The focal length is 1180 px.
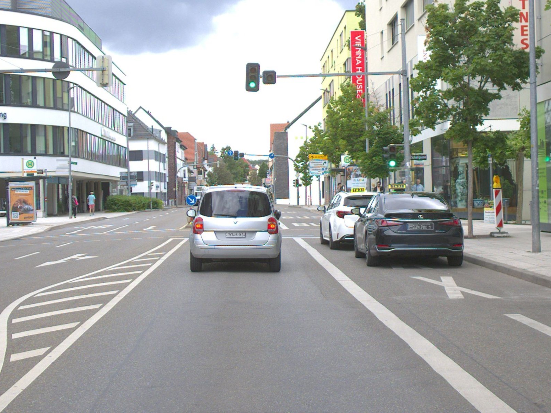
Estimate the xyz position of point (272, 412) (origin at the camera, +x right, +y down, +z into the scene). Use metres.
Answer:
(-0.02, 1.36, 7.84)

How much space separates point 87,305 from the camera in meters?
14.8

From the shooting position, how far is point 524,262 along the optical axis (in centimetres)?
2207

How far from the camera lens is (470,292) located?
17312 mm

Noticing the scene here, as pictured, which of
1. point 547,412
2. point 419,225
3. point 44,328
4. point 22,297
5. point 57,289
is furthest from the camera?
point 419,225

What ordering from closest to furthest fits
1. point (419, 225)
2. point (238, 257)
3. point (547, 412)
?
point (547, 412), point (238, 257), point (419, 225)

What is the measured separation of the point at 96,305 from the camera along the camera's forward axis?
14700 mm

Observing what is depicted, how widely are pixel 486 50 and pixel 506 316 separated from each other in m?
17.6

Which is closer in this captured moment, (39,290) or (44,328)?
(44,328)

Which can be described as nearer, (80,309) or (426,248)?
(80,309)

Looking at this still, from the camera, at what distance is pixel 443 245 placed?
2185 centimetres

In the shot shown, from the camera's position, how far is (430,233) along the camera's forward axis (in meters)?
21.9

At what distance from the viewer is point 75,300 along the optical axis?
50.2 feet

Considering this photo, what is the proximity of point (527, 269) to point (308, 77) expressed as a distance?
78.7 ft

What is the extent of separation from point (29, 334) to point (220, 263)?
932 cm

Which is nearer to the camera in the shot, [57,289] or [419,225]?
[57,289]

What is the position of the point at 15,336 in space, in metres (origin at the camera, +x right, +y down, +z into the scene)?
(-2.58, 1.28, 11.69)

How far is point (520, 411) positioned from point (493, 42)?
936 inches

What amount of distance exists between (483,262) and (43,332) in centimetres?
1331

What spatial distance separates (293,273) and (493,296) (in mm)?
5099

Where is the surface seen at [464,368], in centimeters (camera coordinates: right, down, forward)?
(157, 134, 985)

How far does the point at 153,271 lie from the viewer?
20.8 meters

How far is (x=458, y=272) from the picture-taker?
2132 cm
